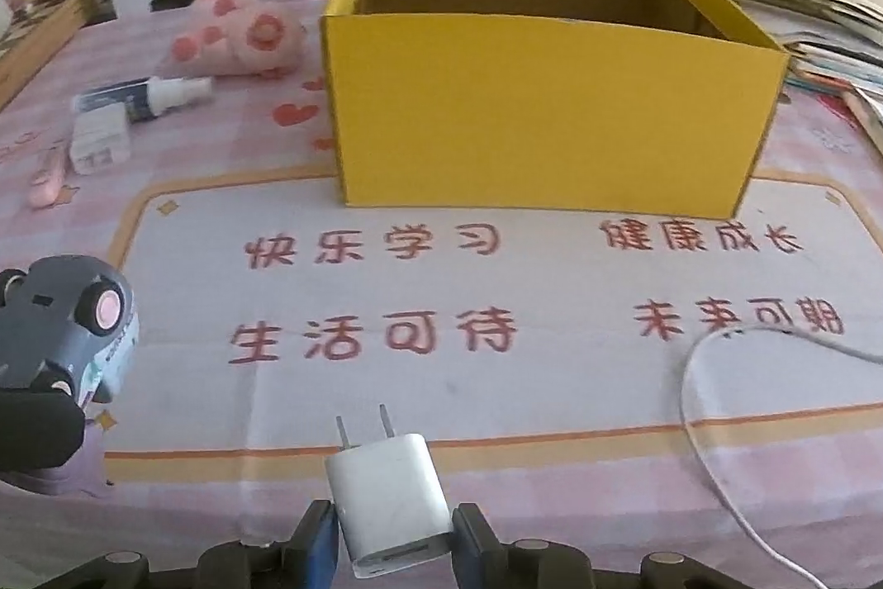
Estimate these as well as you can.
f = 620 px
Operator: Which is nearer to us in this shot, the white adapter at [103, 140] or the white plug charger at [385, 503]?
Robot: The white plug charger
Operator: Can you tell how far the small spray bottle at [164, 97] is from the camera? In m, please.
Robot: About 0.413 meters
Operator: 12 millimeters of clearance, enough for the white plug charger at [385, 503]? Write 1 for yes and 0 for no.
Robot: 0
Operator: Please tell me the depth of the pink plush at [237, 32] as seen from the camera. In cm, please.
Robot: About 41.1 centimeters
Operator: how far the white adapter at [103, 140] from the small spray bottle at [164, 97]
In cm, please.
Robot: About 6.5 centimeters
